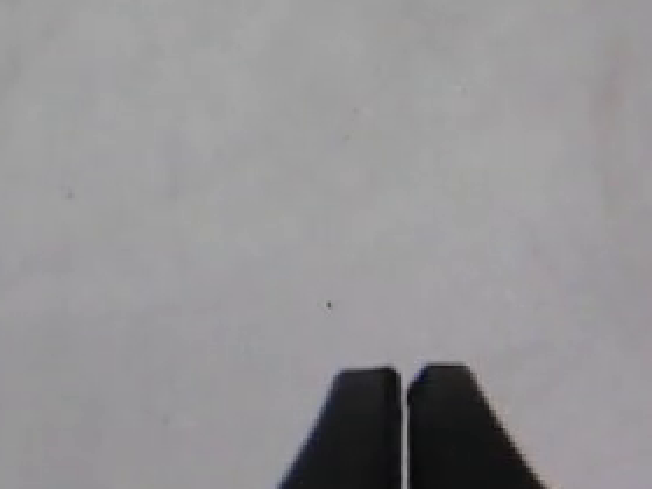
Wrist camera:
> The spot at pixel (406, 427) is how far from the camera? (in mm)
110 millimeters
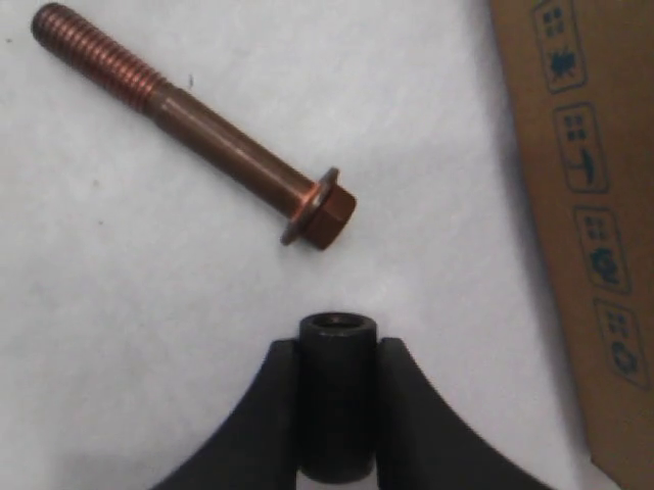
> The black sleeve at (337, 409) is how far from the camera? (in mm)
106 millimeters
